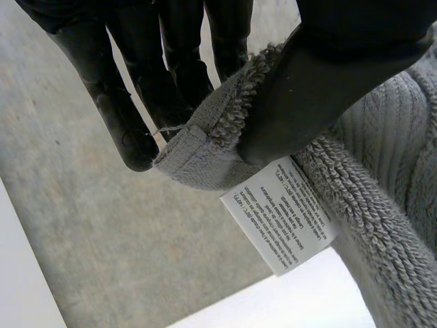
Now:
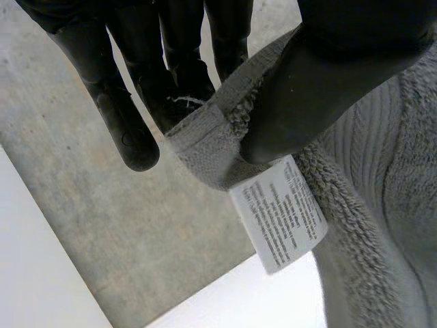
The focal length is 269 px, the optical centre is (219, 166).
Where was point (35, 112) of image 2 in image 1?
[24, 96]
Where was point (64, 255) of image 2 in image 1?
[34, 263]
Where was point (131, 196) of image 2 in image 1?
[120, 206]
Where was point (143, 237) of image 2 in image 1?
[127, 253]
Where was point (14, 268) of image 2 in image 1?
out of view
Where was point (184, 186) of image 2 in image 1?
[180, 203]
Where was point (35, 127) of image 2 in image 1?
[23, 114]
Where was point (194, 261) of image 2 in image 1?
[179, 287]
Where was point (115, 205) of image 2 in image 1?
[101, 214]
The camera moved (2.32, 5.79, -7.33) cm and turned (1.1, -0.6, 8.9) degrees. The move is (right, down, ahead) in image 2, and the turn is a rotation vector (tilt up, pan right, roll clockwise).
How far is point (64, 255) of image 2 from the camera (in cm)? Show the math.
Same point in image 1: (34, 263)
Lens distortion: small
Without the rotation = (34, 263) rotated by (-1.1, 0.6, -8.9) degrees = (54, 296)
Shift in y = 296 - 255 = 41 px
Pixels from centre = 296 - 166 = 130 px
Depth = (focal length · move down - pixels from centre · move ahead) / shift = (269 · 5.79 - 130 · (-7.33)) / 41 = (1557.51 - (-952.9)) / 41 = 2510.41 / 41 = 61.2 cm
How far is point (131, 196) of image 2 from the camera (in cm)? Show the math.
Same point in image 1: (120, 206)
Lens distortion: small
Without the rotation = (120, 206) rotated by (-1.1, 0.6, -8.9) degrees = (131, 226)
Shift in y = 226 - 196 = 30 px
Pixels from centre = 226 - 166 = 60 px
Depth = (focal length · move down - pixels from centre · move ahead) / shift = (269 · 5.79 - 60 · (-7.33)) / 30 = (1557.51 - (-439.8)) / 30 = 1997.31 / 30 = 66.6 cm
